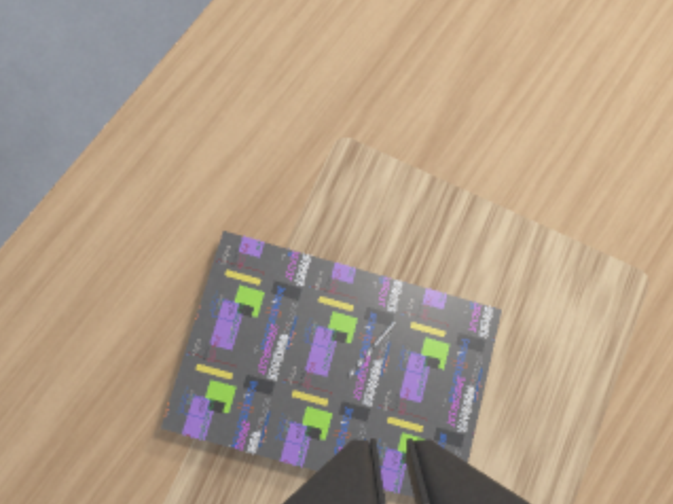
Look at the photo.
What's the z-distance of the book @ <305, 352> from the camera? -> approx. 40.9 cm
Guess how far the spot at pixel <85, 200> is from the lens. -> approx. 44.5 cm
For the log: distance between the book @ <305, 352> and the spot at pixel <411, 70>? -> approx. 25.7 cm
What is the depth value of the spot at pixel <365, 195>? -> approx. 46.5 cm
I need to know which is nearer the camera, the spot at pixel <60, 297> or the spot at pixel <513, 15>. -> the spot at pixel <60, 297>
